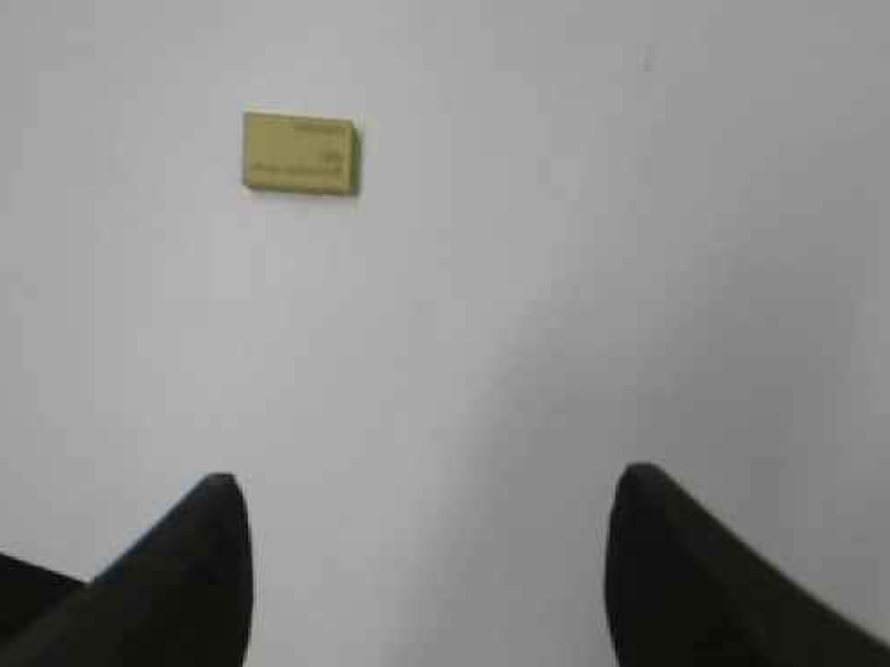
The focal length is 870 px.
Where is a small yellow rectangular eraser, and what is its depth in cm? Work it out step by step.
Location: (291, 154)
Edge pixels: (244, 150), (356, 157)
Size in pixels = √((356 − 244)² + (157 − 150)²) = 112 px
Actual size ≈ 3.2 cm
Depth = focal length × actual size / size in pixels = 870 × 3.2 / 112 = 24.9 cm
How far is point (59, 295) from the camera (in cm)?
26.6
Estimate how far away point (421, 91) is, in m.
0.262
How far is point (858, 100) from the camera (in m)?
0.262
